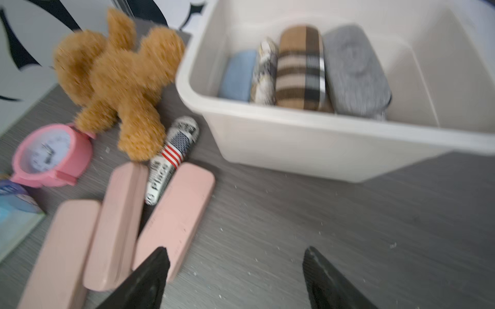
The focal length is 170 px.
the pink alarm clock side relative to gripper (left/right): left
